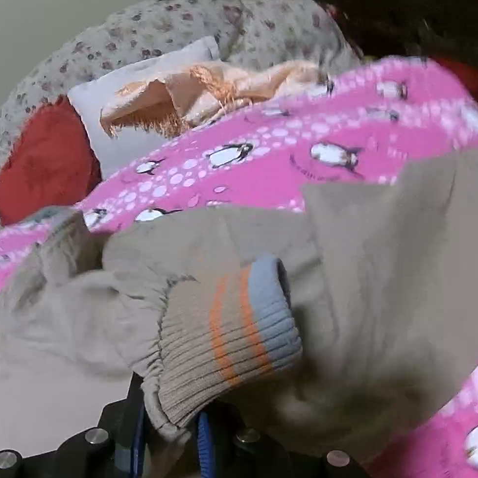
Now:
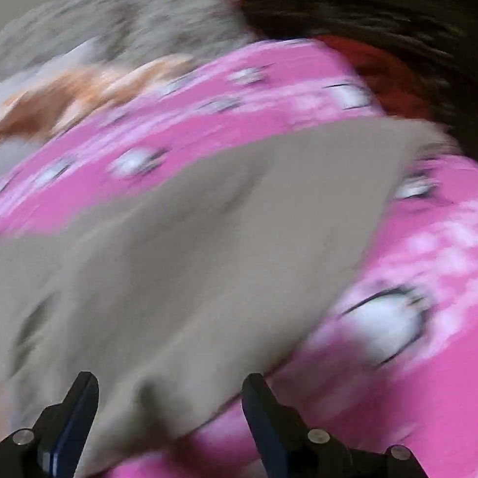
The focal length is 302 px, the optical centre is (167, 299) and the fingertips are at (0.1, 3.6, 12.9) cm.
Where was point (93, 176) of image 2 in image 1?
[290, 163]
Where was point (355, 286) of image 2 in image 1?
out of view
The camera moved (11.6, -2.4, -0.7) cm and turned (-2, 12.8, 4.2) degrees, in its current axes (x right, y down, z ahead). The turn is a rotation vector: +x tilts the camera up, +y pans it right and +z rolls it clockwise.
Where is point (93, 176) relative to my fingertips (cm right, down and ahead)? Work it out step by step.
Same point in image 1: (290, 163)
Lens distortion: too large to triangulate
Depth ≈ 26.2 cm
Right of the camera ≈ -6.9 cm
Down from the camera ≈ -11.6 cm
Offset = (right, down, depth) - fingertips = (-6.9, -11.6, 26.2) - (0.1, 3.6, 12.9) = (-7.0, -15.2, 13.3) cm
Would the fingertips close on that exact spot? no
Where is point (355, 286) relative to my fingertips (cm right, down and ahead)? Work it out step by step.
Same point in image 1: out of view, so can't triangulate
Depth ≈ 14.9 cm
Right of the camera ≈ 10.8 cm
Down from the camera ≈ -0.8 cm
Offset = (right, down, depth) - fingertips = (10.8, -0.8, 14.9) - (0.1, 3.6, 12.9) = (10.7, -4.4, 2.0) cm
Would the fingertips close on that exact spot? no
